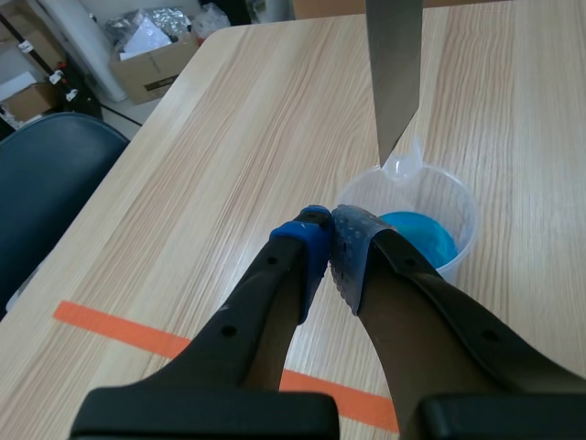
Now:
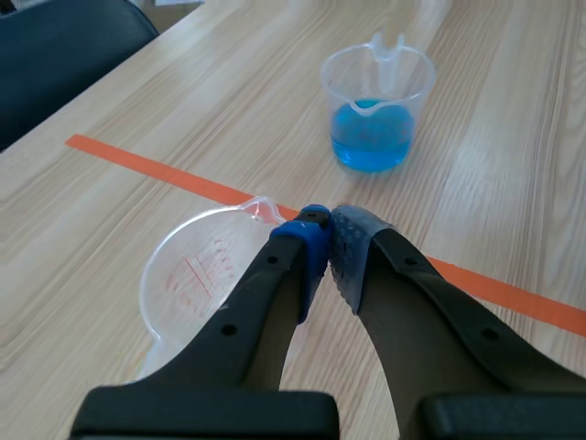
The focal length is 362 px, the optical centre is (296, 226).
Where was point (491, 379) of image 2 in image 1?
on the gripper
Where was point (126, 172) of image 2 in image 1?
[127, 350]
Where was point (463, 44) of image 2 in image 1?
[472, 89]
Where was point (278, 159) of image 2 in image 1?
hidden
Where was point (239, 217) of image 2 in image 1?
out of view
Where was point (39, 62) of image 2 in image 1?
[9, 215]
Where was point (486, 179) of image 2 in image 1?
[557, 290]
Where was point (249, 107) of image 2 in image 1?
[247, 228]
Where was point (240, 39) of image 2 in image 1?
[217, 132]
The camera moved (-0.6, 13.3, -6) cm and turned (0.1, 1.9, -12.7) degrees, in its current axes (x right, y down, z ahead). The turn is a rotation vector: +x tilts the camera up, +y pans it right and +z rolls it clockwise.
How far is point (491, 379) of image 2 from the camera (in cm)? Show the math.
Match in image 1: it moves with the camera, so can't triangulate
Depth by eye ≈ 5.5 cm
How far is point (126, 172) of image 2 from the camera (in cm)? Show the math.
Match in image 1: (127, 350)
Lens distortion: small
Corrected for the turn = (127, 350) rotated by (-0.1, -1.9, 12.7) degrees = (88, 311)
Disparity in y = 311 − 172 = 139 px
Pixels from centre = 311 − 226 = 85 px
Depth = (focal length × move down − pixels from centre × move ahead) ÷ disparity = (362 × 13.3 − 85 × (-6)) ÷ 139 = (4814.6 − (-510)) ÷ 139 = 5324.6 ÷ 139 = 38.3 cm
